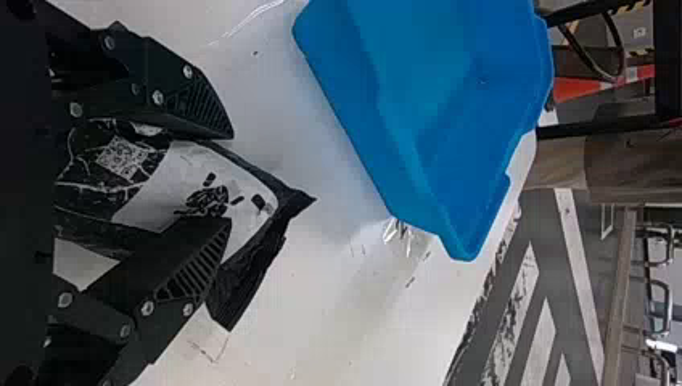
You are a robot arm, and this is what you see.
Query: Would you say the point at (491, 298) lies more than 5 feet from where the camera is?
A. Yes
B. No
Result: A
